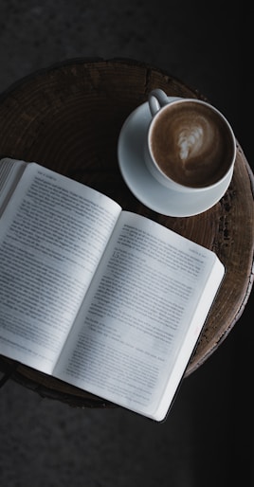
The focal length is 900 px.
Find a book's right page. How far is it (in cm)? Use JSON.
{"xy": [140, 317], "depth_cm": 98.4}
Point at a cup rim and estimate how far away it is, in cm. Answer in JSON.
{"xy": [171, 180], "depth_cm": 96.2}
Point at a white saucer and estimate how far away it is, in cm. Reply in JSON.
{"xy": [146, 179], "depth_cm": 101.9}
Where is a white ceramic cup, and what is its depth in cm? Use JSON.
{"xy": [189, 144], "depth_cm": 97.8}
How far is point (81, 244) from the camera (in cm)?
97.6
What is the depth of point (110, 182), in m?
1.056
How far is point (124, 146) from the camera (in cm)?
102.3
